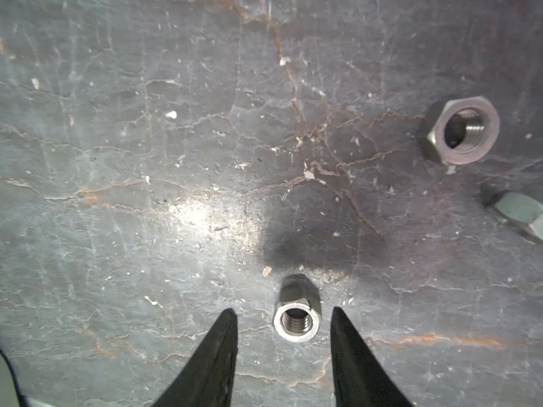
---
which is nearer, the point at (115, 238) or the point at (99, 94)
the point at (99, 94)
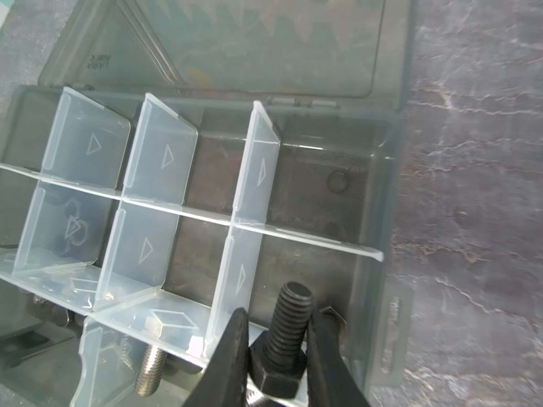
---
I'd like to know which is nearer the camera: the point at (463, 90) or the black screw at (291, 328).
the black screw at (291, 328)
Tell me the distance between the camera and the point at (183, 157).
18.2 cm
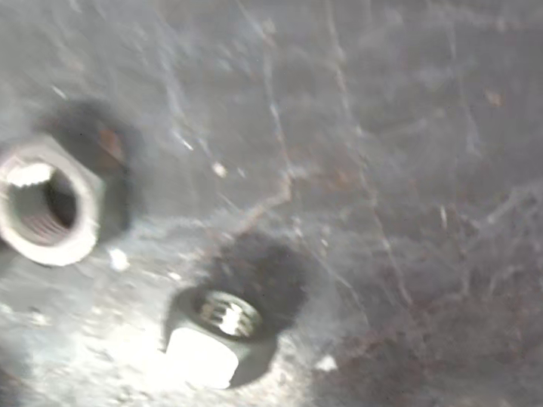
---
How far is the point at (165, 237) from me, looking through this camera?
11.7 cm
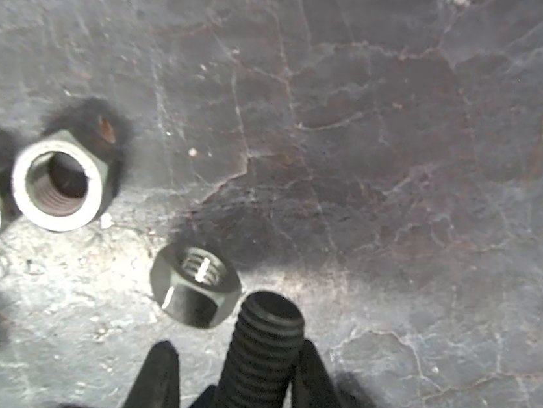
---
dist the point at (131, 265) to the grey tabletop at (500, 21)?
11.9 cm
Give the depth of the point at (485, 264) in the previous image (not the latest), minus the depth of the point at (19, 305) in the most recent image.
-3.3 cm
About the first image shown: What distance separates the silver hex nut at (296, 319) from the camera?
12.4 cm
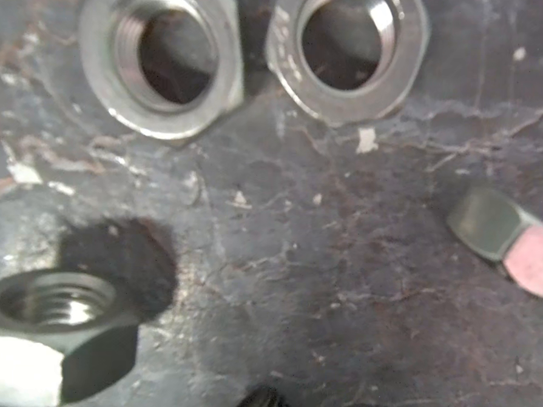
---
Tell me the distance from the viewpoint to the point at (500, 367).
8.6 cm
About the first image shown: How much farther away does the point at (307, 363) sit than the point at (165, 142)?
2.3 cm
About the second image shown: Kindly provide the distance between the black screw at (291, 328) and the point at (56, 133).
19.7 cm
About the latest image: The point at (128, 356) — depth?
7.7 cm
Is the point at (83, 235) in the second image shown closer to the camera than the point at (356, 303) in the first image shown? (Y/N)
N
